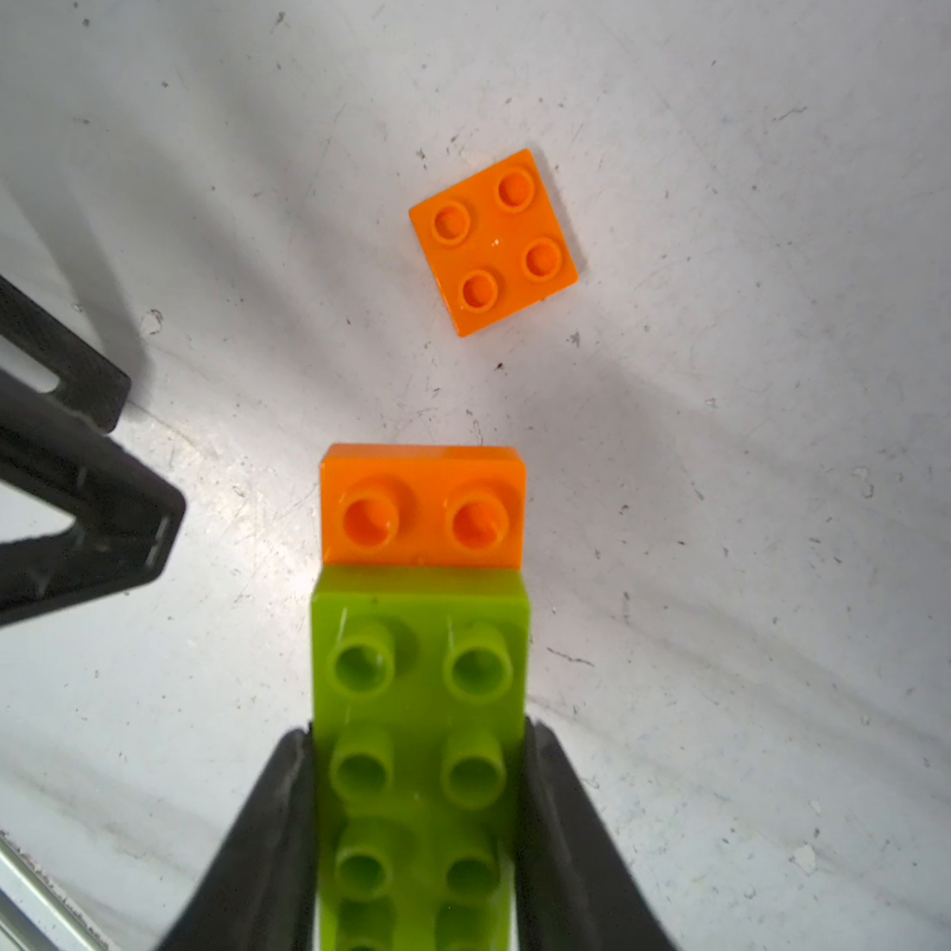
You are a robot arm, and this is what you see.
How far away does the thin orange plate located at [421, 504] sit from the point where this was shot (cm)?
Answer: 8.9 centimetres.
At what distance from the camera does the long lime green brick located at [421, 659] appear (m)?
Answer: 0.082 metres.
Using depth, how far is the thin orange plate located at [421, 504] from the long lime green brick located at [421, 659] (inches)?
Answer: 0.8 inches.
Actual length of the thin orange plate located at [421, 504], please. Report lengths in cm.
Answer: 3.1 centimetres.
